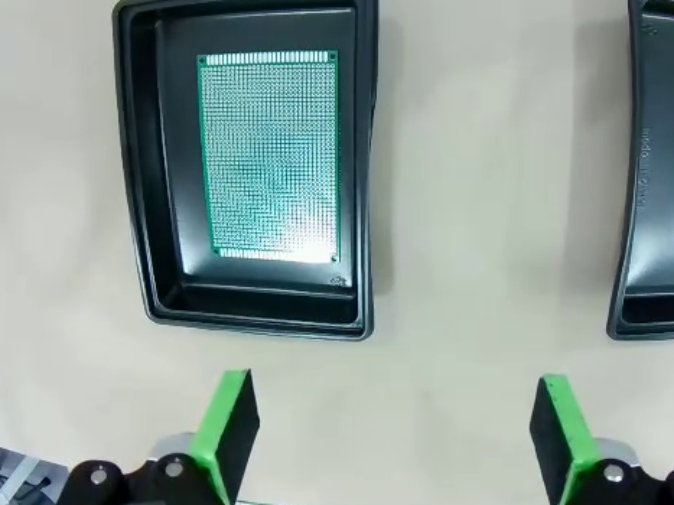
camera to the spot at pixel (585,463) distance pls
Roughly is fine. 4 in
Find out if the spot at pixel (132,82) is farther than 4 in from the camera yes
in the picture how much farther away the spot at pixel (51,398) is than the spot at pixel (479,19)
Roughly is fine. 7 in
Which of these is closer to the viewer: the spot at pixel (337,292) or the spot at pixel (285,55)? the spot at pixel (285,55)
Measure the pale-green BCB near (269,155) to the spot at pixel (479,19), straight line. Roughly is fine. 5 in
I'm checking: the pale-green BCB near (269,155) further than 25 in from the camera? no
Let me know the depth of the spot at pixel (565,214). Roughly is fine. 10 in
